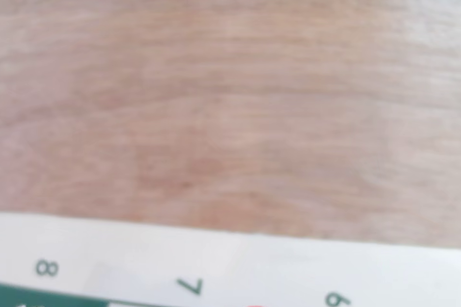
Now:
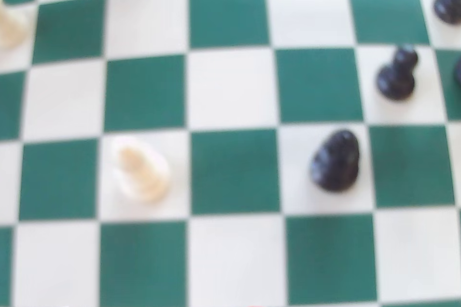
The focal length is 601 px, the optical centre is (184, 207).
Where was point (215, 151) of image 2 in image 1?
out of view
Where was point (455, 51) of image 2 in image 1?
out of view
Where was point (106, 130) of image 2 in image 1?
out of view
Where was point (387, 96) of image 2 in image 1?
out of view
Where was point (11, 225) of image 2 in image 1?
out of view
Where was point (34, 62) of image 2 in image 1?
out of view
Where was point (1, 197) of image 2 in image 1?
out of view
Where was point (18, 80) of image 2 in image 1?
out of view
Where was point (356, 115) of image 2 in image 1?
out of view
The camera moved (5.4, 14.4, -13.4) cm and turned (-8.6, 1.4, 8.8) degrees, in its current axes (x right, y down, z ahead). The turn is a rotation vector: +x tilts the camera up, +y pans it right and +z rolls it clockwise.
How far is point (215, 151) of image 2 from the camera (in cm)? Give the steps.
Match in image 1: out of view, so can't triangulate
Depth ≈ 24.0 cm
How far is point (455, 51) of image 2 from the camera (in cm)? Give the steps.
Match in image 1: out of view, so can't triangulate
Depth ≈ 23.6 cm
